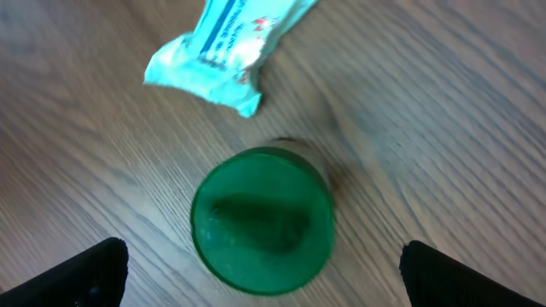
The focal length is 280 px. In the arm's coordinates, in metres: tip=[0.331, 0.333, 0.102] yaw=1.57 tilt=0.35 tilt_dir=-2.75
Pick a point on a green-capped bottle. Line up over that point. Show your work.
Green-capped bottle: at (262, 221)
Going straight down, the gripper lands at: (278, 227)
Offset right in the image ≈ -0.007 m
Offset up in the image ≈ 0.003 m
Image right, in the arm's axes = (cos(yaw), sin(yaw)) = (cos(1.57), sin(1.57)) = (0.001, 1.000)
Image up, in the arm's axes = (-sin(yaw), cos(yaw)) = (-1.000, 0.001)
Move = offset right × image right + offset up × image up = -0.007 × (0.001, 1.000) + 0.003 × (-1.000, 0.001) = (-0.003, -0.007) m
New position = tip + move = (0.331, 0.333) + (-0.003, -0.007) = (0.328, 0.326) m
Distance to move = √((-0.003)² + (-0.007)²) = 0.008 m
Lined up before moving (within 0.02 m)? 0.008 < 0.02, so yes
